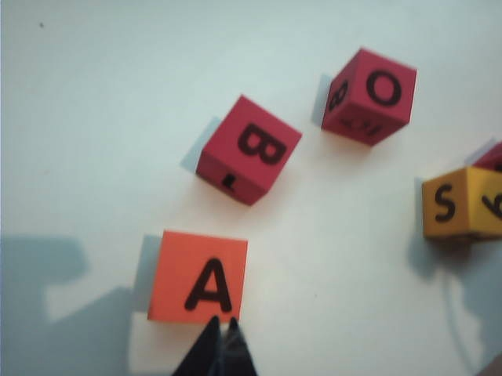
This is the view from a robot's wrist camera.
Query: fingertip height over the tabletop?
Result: 16.4 cm
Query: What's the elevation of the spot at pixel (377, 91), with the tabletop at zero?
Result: 5.2 cm
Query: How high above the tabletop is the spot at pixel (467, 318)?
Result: 0.0 cm
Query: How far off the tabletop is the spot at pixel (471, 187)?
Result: 5.1 cm
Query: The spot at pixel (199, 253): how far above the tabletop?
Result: 5.2 cm
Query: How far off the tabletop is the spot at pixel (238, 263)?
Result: 5.1 cm
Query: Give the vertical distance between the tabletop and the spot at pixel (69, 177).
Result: 0.0 cm
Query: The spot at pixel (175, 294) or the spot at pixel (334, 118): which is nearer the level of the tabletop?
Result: the spot at pixel (334, 118)
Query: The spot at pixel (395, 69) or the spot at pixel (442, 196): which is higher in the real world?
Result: the spot at pixel (395, 69)
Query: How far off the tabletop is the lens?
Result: 26.5 cm
